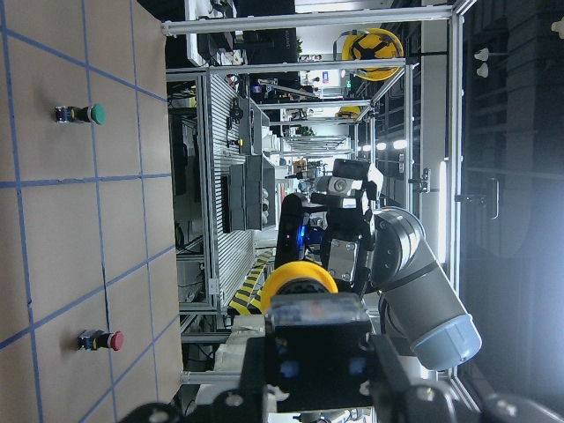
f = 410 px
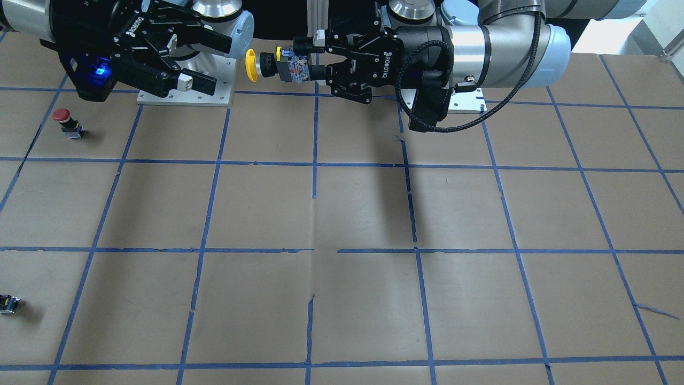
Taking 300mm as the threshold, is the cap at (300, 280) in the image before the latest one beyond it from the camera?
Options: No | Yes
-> No
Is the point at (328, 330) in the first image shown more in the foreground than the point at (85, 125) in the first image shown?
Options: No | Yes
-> Yes
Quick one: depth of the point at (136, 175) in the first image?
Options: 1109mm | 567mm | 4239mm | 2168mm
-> 1109mm
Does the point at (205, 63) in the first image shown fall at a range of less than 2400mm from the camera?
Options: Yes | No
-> Yes
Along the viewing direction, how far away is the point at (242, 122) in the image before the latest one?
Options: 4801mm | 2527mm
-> 2527mm
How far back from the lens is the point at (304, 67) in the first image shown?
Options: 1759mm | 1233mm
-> 1759mm
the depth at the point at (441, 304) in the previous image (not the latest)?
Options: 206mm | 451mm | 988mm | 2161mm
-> 451mm
